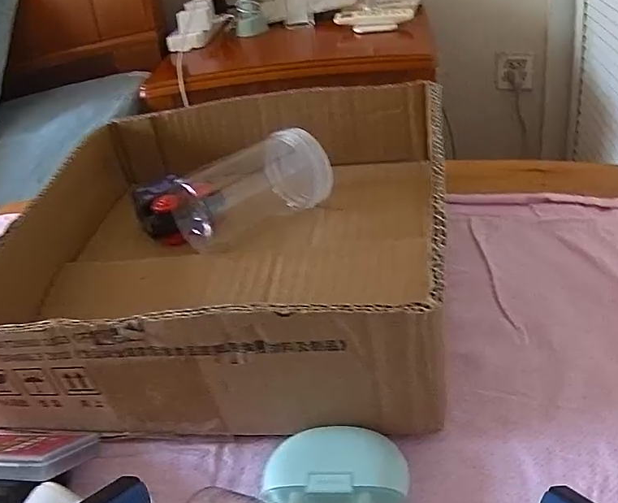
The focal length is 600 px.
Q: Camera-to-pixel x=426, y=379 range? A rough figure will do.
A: 23 centimetres.
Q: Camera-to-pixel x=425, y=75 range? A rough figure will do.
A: 89 centimetres.
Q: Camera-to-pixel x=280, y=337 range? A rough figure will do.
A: 23 centimetres.
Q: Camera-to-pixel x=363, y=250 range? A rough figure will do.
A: 34 centimetres.
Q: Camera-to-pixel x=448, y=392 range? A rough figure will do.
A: 28 centimetres.
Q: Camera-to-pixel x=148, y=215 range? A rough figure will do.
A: 39 centimetres.
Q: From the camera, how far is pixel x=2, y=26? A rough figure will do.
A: 100 centimetres.
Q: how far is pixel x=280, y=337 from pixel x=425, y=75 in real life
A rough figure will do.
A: 76 centimetres.
